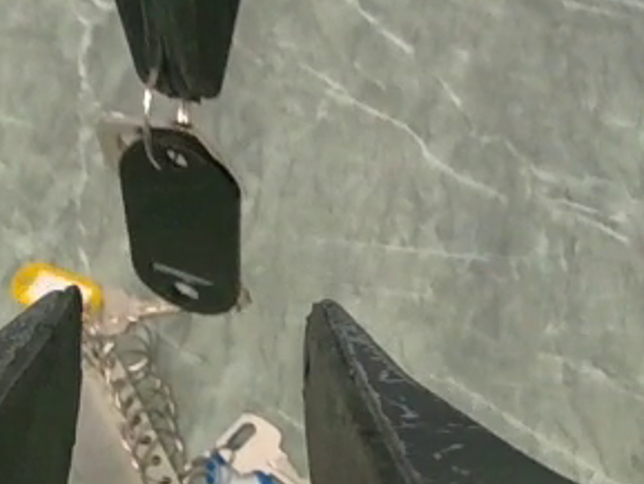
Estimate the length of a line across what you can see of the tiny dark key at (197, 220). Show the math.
Physical span ≈ 2.0 cm
Opposite edges: (126, 222), (240, 219)
Span in the image = √((240 - 126)² + (222 - 219)²) = 114 px
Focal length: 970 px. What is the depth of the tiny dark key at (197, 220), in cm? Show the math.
Distance = focal length × physical span / span in the image = 970 × 2.0 / 114 = 17.0 cm
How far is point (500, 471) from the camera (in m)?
0.083
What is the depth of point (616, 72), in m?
0.471
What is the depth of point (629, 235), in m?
0.416
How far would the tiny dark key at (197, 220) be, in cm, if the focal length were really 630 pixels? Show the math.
Distance = focal length × physical span / span in the image = 630 × 2.0 / 114 = 11.1 cm
